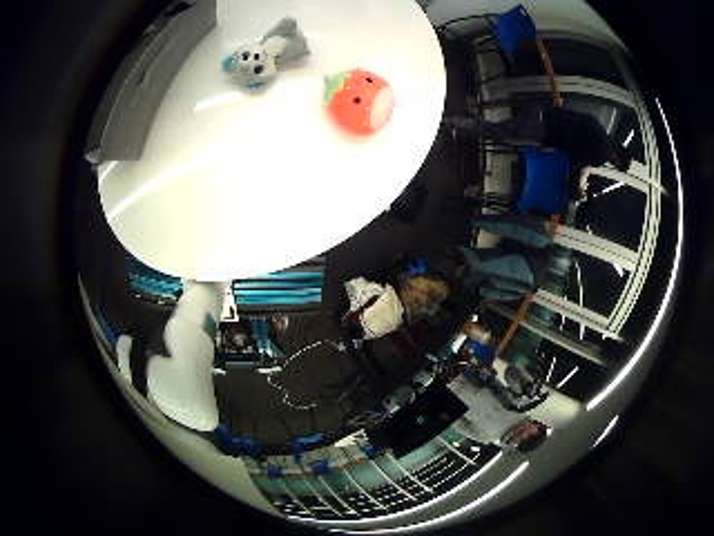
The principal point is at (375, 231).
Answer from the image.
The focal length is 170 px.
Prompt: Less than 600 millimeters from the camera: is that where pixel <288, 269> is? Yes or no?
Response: yes

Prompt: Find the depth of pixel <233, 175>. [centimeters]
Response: 22.3 centimeters

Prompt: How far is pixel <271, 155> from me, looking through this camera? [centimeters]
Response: 25.2 centimeters

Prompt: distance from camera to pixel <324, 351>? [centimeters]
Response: 120.9 centimeters

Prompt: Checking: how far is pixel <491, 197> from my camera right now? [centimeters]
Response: 195.0 centimeters

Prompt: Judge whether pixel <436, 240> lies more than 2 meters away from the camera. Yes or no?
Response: no

